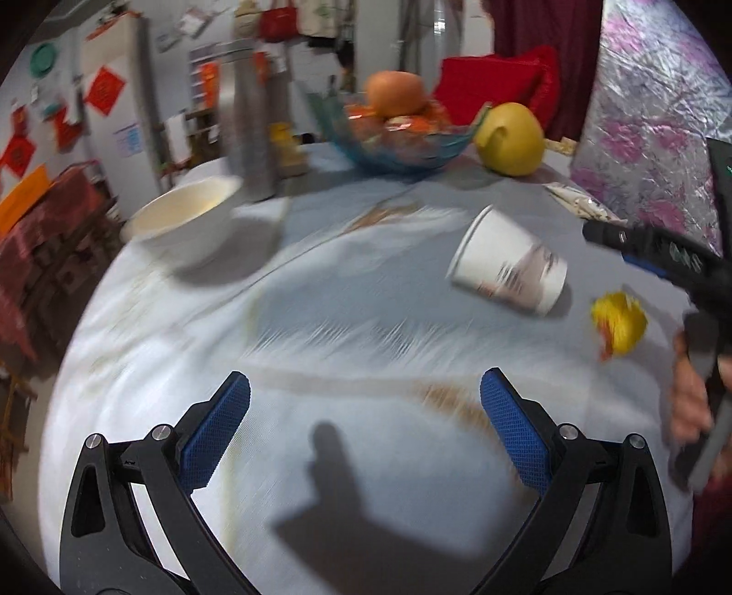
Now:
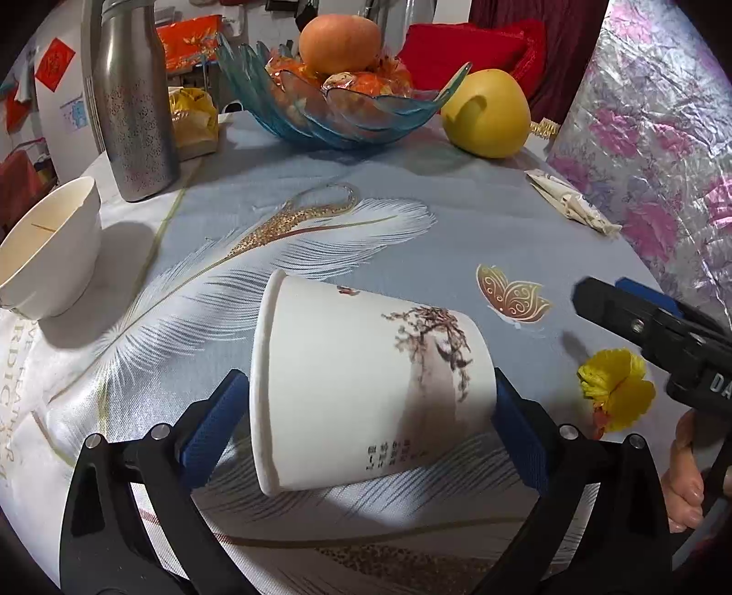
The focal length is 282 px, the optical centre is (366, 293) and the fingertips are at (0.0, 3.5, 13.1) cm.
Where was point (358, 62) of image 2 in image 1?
[411, 108]
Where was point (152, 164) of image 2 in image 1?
[262, 177]
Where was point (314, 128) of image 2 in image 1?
[382, 157]
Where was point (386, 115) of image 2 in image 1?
[434, 147]
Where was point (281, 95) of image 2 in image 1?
[358, 133]
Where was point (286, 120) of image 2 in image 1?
[360, 151]
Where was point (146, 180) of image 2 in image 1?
[258, 188]
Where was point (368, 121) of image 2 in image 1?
[421, 152]
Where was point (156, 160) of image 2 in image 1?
[265, 174]
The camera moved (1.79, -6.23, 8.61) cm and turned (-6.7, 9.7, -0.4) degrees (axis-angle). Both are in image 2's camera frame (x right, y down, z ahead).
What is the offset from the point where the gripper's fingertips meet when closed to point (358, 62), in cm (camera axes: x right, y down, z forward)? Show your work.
Same point in image 1: (411, 108)
Lens distortion: too large to triangulate
Depth by eye ≈ 20.3 cm
Right of the camera ≈ -0.7 cm
Down from the camera ≈ -22.3 cm
From the fingertips = (right, down, depth) − fingertips = (-0.7, -22.3, 20.3) − (0.0, 3.5, 13.1) = (-0.7, -25.8, 7.2) cm
Between the fingers? no
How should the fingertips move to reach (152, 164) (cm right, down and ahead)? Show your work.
Same point in image 1: (262, 177)
Lens distortion: too large to triangulate
Depth by eye ≈ 18.1 cm
Right of the camera ≈ -19.6 cm
Down from the camera ≈ -11.9 cm
From the fingertips = (right, down, depth) − fingertips = (-19.6, -11.9, 18.1) − (0.0, 3.5, 13.1) = (-19.6, -15.4, 5.0) cm
Between the fingers? no
